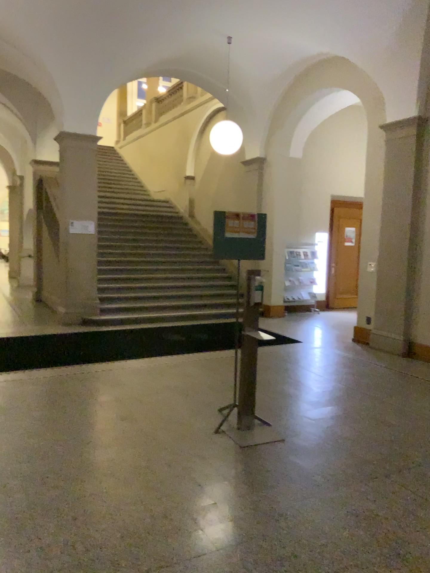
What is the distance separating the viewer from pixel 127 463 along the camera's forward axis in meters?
3.30

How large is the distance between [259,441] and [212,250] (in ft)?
5.19

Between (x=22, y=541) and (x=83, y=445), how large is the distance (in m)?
1.12

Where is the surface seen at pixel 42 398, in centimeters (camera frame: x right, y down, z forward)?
(-163, 113, 455)

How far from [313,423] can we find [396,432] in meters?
0.68

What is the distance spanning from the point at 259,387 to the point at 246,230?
1805 millimetres

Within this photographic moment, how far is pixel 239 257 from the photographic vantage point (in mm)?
4062

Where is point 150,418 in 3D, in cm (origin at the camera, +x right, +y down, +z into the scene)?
(-56, 120, 414)

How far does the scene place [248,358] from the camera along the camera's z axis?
3850mm

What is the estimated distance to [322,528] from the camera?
264 cm

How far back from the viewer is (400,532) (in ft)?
8.58

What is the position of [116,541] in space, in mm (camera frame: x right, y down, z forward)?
(-504, 1350, 2467)

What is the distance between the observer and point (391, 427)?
407 cm

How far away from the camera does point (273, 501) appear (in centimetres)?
289

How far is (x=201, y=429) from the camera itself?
3.93 m

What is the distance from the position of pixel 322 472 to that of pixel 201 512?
96cm

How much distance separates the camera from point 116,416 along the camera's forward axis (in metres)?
4.16
